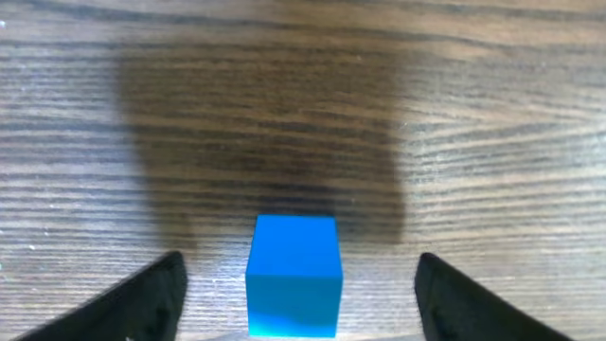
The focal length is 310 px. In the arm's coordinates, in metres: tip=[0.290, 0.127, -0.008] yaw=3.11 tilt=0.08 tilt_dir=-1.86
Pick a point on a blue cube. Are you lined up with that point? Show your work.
Blue cube: at (294, 275)
Spot straight below the gripper: (302, 268)
Gap right in the picture ≈ -0.003 m
Gap up in the picture ≈ 0.012 m, after correcting for the viewing angle (in raw pixels, the point is below the landing spot)
Picture right, in the arm's axes = (cos(yaw), sin(yaw)) = (cos(3.11), sin(3.11)) = (-1.000, 0.032)
Picture up, in the arm's axes = (-sin(yaw), cos(yaw)) = (-0.032, -1.000)
Move = gap right · picture right + gap up · picture up = -0.003 · (-1.000, 0.032) + 0.012 · (-0.032, -1.000) = (0.003, -0.012) m
Goal = tip + move = (0.290, 0.127) + (0.003, -0.012) = (0.293, 0.115) m
Length of the move = √(0.003² + (-0.012)²) = 0.012 m
Lined up (within 0.02 m)? 0.012 < 0.02, so yes
